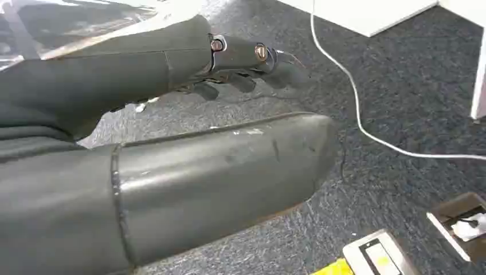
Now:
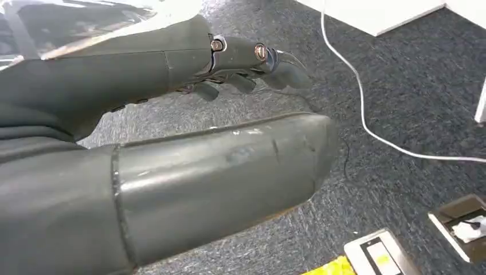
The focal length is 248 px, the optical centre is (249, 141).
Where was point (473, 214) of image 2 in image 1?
[472, 212]
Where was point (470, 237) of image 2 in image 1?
[469, 236]
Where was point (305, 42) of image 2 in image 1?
[300, 46]
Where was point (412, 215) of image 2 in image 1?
[410, 215]
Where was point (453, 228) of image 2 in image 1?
[452, 227]
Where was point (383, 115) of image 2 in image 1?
[379, 115]
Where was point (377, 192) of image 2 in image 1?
[374, 193]
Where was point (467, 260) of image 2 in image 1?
[468, 259]
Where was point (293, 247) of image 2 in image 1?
[292, 251]
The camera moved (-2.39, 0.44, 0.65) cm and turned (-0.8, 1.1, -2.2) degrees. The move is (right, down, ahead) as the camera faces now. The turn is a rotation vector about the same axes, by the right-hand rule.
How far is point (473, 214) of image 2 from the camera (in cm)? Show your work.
Match in image 1: (472, 212)
Lens distortion: small
Corrected for the turn = (472, 212) rotated by (0.8, -1.1, 2.2) degrees = (460, 215)
Disparity in x = 460 - 473 = -13 px
Pixels from centre = 460 - 249 = 211 px
Depth = (focal length * move right - pixels from centre * move ahead) / disparity = (248 * (-2.39) - 211 * 0.65) / (-13) = (-592.72 - 137.15) / (-13) = -729.87 / (-13) = 56.1 cm
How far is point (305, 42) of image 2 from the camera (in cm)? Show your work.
Match in image 1: (300, 46)
Lens distortion: small
Corrected for the turn = (300, 46) rotated by (0.8, -1.1, 2.2) degrees = (299, 44)
Disparity in x = 299 - 305 = -6 px, too small to triangulate
Estimated depth ≈ 102.0 cm
